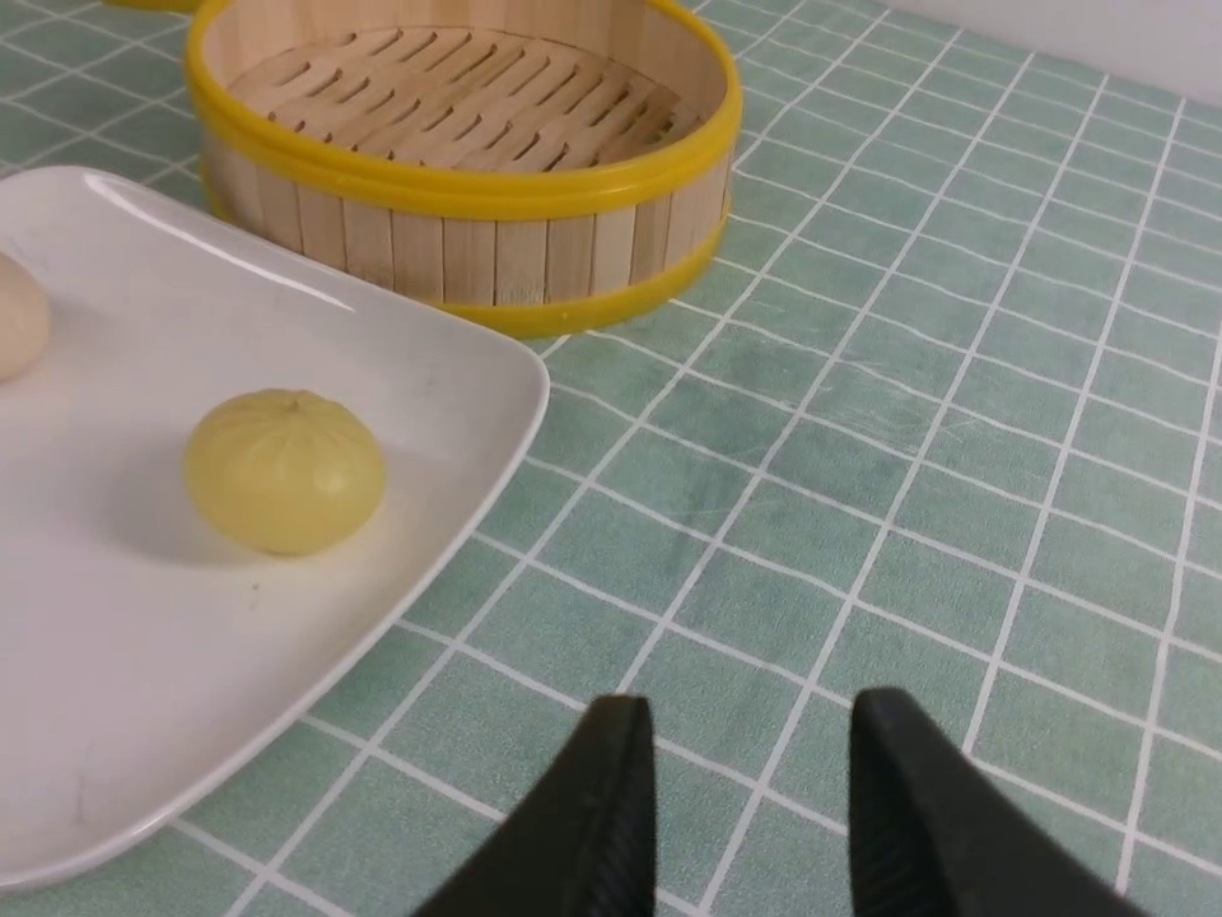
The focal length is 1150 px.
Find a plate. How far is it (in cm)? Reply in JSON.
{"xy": [19, 712], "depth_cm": 29.8}
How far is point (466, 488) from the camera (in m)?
0.37
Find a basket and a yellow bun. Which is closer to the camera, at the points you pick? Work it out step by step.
Basket: at (465, 236), depth ≈ 41.3 cm
Yellow bun: at (284, 471), depth ≈ 32.4 cm
Compare the depths: 32.4 < 41.3
Answer: yellow bun
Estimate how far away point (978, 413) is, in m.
0.45
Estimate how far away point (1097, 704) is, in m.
0.35
